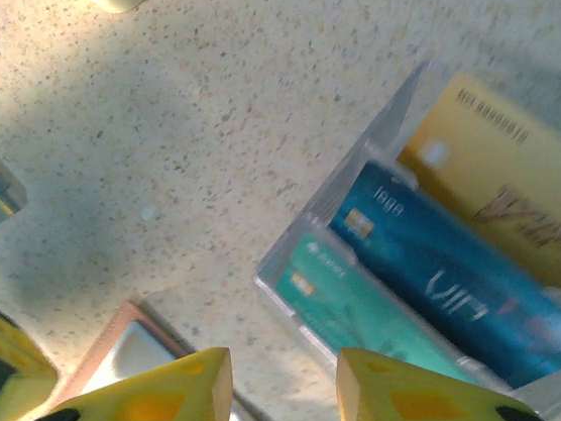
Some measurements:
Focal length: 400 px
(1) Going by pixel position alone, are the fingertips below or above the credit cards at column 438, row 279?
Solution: In the image, the fingertips are below the credit cards at column 438, row 279.
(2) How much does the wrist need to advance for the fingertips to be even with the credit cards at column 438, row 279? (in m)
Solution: Roughly 0.049 metres ahead of the tips.
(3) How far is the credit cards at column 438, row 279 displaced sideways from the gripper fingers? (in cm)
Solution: Something like 5.6 centimetres right.
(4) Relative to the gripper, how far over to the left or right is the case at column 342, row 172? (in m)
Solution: 0.022 metres right.
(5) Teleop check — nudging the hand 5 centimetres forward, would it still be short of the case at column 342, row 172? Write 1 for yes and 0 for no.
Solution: 1
